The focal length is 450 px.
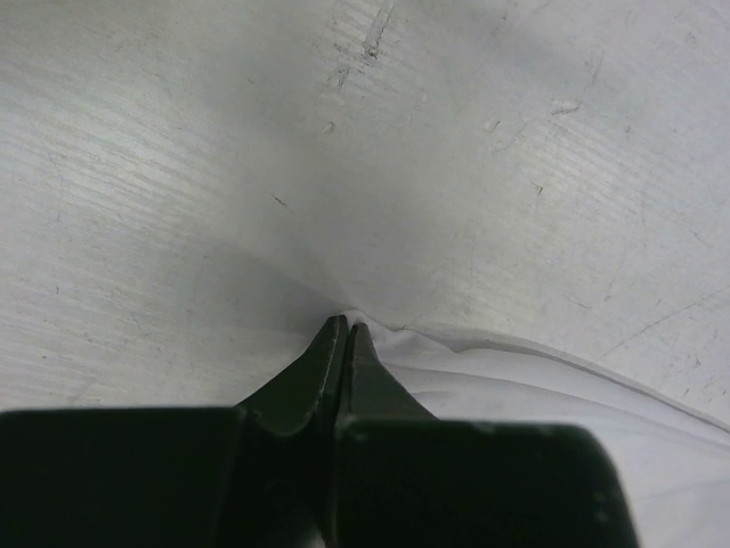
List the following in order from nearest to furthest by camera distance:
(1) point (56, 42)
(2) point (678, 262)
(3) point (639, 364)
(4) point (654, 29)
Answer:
(1) point (56, 42) < (4) point (654, 29) < (2) point (678, 262) < (3) point (639, 364)

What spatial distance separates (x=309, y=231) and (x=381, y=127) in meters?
0.04

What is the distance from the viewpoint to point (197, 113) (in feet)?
0.37

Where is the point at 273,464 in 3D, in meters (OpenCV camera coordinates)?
(-0.009, 0.019, 0.046)

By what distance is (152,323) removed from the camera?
0.14 metres

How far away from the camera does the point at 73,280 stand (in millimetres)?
127

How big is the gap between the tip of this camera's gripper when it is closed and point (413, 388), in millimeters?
41

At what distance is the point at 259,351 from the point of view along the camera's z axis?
5.94 inches

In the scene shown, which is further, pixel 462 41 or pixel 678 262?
pixel 678 262

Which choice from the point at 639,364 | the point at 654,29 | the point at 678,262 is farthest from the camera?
the point at 639,364

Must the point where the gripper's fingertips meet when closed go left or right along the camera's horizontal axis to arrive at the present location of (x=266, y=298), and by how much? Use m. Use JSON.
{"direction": "left", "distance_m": 0.025}

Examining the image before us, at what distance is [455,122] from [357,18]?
3.8 cm

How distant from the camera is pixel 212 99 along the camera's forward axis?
0.11 meters

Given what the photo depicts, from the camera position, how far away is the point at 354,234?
0.14 meters

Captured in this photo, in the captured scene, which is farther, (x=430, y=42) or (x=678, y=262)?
(x=678, y=262)

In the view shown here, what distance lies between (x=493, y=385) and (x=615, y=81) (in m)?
0.11

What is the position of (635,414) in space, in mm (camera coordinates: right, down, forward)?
(125, 62, 203)

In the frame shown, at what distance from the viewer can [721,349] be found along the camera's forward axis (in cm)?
19.5

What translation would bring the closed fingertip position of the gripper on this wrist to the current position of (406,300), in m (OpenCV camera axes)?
(0.020, -0.010, 0.003)

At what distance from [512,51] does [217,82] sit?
0.08 m

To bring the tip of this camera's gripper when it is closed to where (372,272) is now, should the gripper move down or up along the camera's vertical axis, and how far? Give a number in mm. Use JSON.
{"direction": "up", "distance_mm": 19}

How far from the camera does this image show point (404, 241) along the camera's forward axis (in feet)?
0.46

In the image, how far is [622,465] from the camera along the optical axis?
0.724 feet

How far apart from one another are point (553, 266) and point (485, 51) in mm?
76

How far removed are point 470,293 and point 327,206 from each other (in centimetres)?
6.0

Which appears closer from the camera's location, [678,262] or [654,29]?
[654,29]

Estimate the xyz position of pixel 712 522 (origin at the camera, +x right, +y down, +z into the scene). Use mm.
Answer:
(210, 146, 266)
